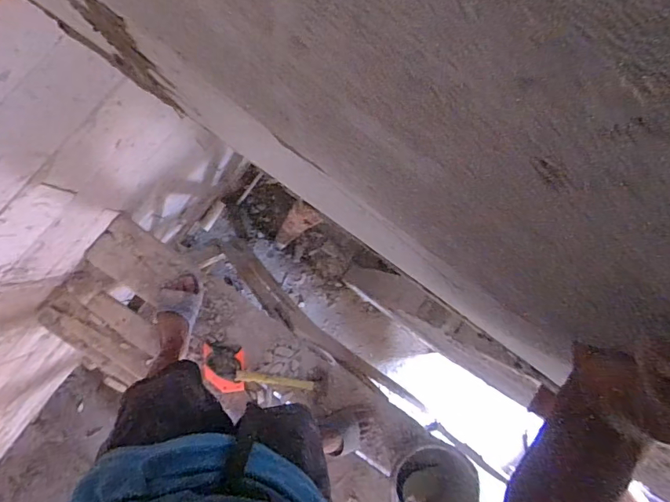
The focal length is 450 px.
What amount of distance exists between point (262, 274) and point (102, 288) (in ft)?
2.318

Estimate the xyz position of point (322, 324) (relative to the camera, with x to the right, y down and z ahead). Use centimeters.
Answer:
(-8.9, 43.3, 273.3)

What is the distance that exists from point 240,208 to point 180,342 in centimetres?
134.5

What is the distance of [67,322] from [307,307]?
59.74 inches

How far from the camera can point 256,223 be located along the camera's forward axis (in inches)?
103.63

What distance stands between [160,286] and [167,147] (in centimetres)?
42.3

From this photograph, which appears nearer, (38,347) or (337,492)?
(337,492)

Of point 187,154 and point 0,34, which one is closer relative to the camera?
point 0,34

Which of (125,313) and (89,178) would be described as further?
(125,313)

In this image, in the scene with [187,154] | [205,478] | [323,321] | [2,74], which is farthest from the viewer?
[323,321]

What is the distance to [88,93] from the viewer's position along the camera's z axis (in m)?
0.753

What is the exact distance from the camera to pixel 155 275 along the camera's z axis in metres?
1.360

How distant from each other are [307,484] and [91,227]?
100.3 centimetres

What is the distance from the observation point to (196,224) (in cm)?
250.6

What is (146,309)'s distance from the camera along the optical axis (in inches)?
53.61

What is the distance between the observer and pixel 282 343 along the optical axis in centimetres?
141.1

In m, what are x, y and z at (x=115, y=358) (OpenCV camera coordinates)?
(-0.668, 0.319, 1.352)

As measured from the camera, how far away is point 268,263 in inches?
105.47

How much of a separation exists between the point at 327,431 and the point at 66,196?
38.73 inches

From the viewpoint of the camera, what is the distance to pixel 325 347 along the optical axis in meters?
1.476

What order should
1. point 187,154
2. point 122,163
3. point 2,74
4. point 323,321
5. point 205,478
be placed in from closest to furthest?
point 205,478
point 2,74
point 122,163
point 187,154
point 323,321

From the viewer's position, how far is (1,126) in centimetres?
65.4

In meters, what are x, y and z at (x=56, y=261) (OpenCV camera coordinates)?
(-0.775, 0.027, 1.216)
